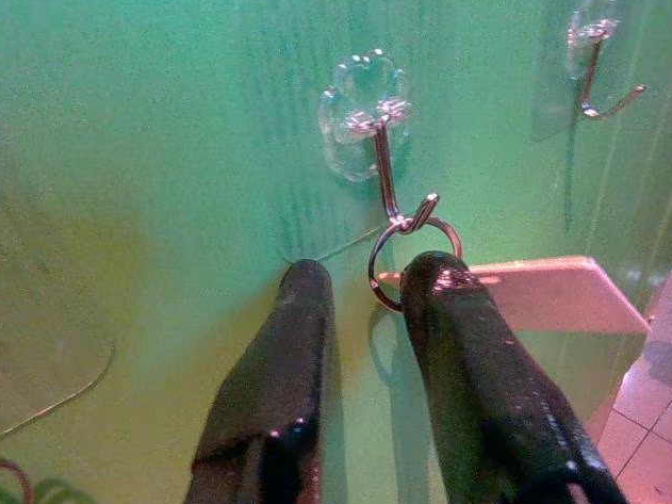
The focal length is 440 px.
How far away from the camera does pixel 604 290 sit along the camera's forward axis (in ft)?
0.295

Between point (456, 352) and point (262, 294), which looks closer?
point (456, 352)

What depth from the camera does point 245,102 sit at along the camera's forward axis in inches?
3.37

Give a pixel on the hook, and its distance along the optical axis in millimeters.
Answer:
(380, 169), 108 millimeters

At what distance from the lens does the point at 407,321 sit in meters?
0.101

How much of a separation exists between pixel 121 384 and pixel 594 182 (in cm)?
20.2

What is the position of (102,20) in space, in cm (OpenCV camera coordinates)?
(-3.6, -3.6, 6.8)

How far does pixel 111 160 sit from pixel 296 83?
0.039m

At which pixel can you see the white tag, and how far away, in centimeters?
(527, 295), 10.3 centimeters

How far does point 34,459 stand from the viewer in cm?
8.6

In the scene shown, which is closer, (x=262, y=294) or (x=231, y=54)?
(x=231, y=54)

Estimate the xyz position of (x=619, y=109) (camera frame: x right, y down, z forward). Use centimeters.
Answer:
(11.7, -5.9, 17.8)

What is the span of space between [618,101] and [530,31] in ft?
0.250

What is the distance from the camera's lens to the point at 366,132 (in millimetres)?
103

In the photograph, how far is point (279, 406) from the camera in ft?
0.199

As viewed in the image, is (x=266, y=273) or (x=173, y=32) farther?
(x=266, y=273)

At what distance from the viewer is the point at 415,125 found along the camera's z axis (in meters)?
0.112

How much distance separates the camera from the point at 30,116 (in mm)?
67

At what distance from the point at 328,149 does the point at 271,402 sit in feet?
0.197
